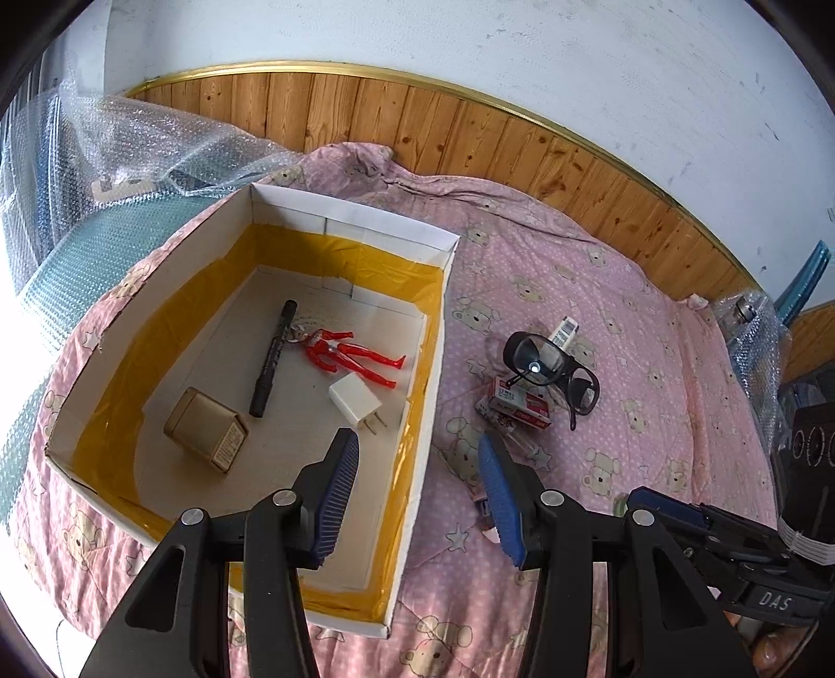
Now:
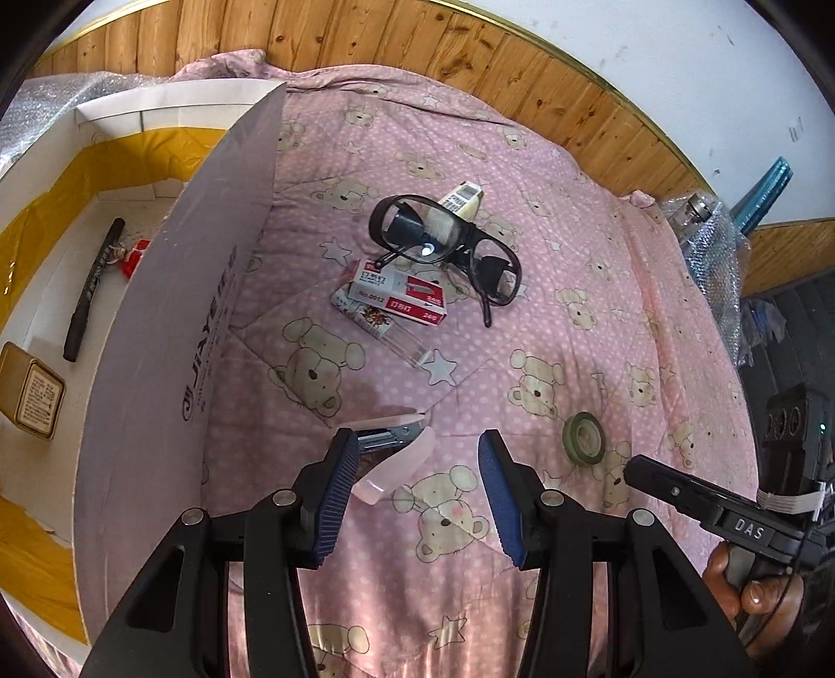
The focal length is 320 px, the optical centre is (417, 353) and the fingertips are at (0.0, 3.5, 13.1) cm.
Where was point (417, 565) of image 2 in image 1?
[513, 586]
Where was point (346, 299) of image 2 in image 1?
[487, 407]
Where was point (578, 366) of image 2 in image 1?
[630, 461]
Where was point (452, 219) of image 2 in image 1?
[559, 353]
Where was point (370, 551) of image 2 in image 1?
[490, 573]
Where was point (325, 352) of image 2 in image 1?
[472, 442]
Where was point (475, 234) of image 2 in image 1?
[572, 365]
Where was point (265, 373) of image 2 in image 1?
[435, 454]
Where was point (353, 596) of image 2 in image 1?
[469, 603]
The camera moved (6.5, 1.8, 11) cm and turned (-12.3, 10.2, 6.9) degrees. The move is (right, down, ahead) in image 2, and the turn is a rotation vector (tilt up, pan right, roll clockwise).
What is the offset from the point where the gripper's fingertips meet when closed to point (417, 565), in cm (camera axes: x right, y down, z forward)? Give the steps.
Same point in image 1: (513, 586)
Lens distortion: too large to triangulate
Depth: about 16.2 cm
Right of the camera: about 0.0 cm
Down from the camera: about 12.8 cm
Offset = (right, down, depth) - fingertips = (0.0, 12.8, 16.2) - (0.0, 3.5, 13.1) = (0.0, 9.3, 3.1) cm
Between the fingers? no
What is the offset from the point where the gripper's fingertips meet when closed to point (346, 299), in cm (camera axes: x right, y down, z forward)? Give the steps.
Same point in image 1: (487, 407)
Lens distortion: small
With the camera's turn undone = (487, 407) rotated by (12.3, -10.2, -6.9) degrees = (430, 332)
Shift in x = 430 - 346 = 84 px
Pixels from centre = 430 - 417 = 13 px
Depth = (focal length * move right - pixels from centre * move ahead) / shift = (320 * 6.5 - 13 * 11) / 84 = (2080 - 143) / 84 = 1937 / 84 = 23.1 cm
Right of the camera = (x - centre x) * depth / focal length = (346 - 417) * 23.1 / 320 = -5.1 cm
Down from the camera = (y - centre y) * depth / focal length = (299 - 353) * 23.1 / 320 = -3.9 cm
Offset = (right, down, depth) - fingertips = (-5.1, -3.9, 23.1) - (0.0, 3.5, 13.1) = (-5.1, -7.4, 10.0) cm
Between the fingers? no
